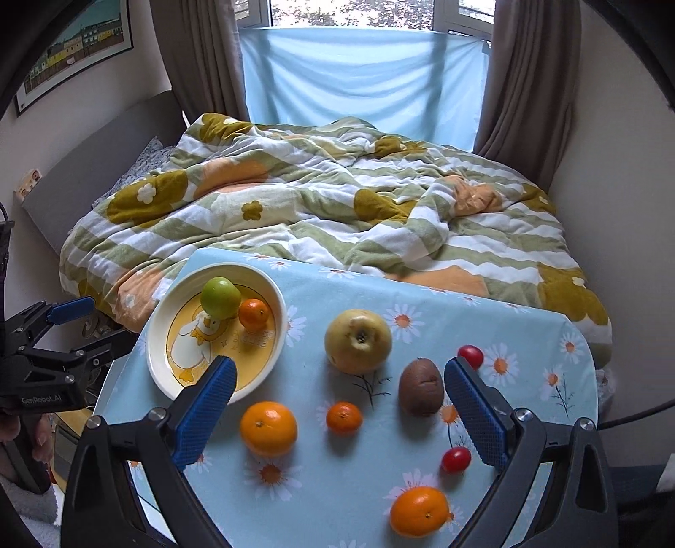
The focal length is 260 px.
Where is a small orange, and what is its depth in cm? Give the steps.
Location: (253, 313)
Opposite edges: (238, 311), (268, 320)
Size in the image = sqrt((268 - 238)^2 + (320 - 311)^2) = 31 px
Physical size: about 3.7 cm
Distance = focal length * physical size / size in the image = 260 * 3.7 / 31 = 31.0 cm
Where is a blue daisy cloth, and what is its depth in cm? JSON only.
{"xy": [527, 329], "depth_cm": 30.1}
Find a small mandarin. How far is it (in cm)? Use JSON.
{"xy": [344, 417], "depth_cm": 22.9}
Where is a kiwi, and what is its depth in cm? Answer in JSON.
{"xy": [421, 387], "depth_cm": 23.8}
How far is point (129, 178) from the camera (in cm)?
82.6
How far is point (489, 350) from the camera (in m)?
0.29
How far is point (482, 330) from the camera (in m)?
0.31
